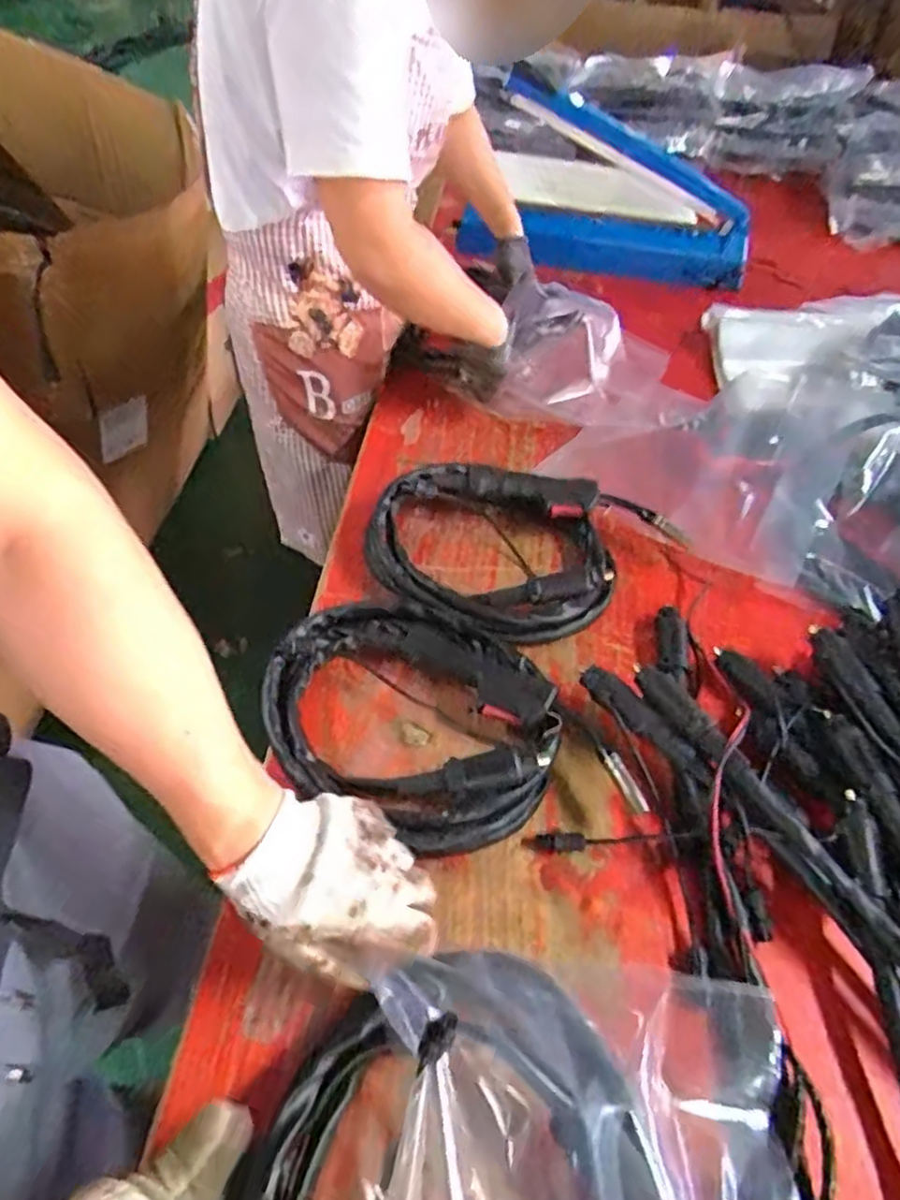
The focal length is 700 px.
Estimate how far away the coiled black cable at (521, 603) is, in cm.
77.9
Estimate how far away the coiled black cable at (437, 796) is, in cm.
64.5
